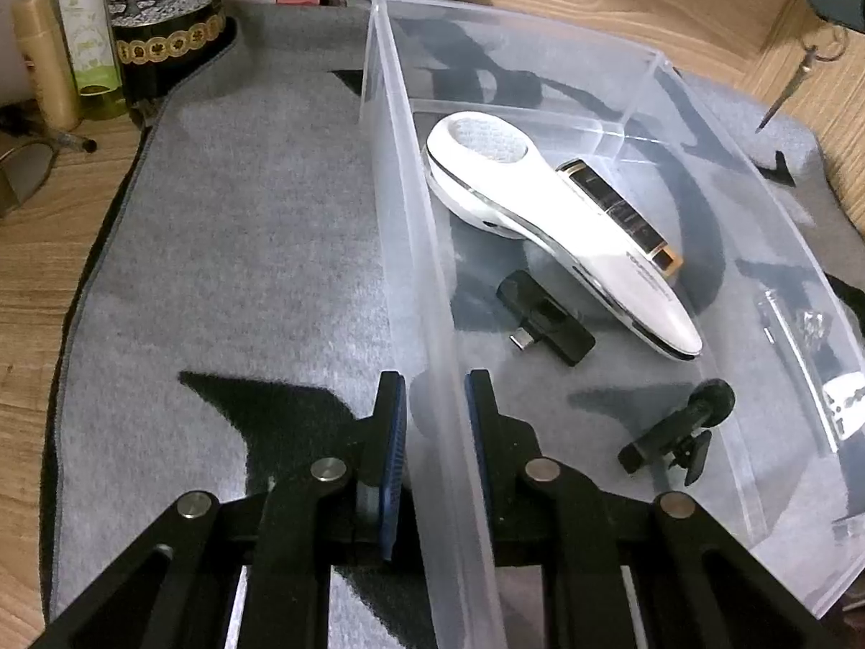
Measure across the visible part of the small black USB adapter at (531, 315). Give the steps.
Actual size ≈ 4.4 cm
Endpoints: (499, 285), (580, 361)
Size in pixels = √((580 − 499)² + (361 − 285)²) = 111 px
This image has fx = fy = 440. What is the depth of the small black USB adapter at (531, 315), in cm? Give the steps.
Distance = focal length × actual size ÷ size in pixels = 440 × 4.4 ÷ 111 = 17.4 cm
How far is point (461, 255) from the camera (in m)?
0.19
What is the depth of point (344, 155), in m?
0.21
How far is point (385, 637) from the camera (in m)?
0.10
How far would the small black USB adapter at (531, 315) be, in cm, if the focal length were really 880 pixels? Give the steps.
Distance = focal length × actual size ÷ size in pixels = 880 × 4.4 ÷ 111 = 34.9 cm
